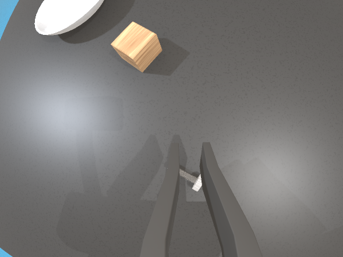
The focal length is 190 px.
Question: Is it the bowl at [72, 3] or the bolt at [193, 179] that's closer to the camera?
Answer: the bolt

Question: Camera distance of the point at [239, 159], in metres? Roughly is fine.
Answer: 0.15 metres

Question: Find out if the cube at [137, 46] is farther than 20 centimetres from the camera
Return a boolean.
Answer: false

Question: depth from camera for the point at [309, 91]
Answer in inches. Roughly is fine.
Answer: 6 inches

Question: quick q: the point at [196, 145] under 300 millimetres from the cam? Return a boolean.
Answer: true

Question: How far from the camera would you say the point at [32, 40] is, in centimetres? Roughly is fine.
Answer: 21 centimetres

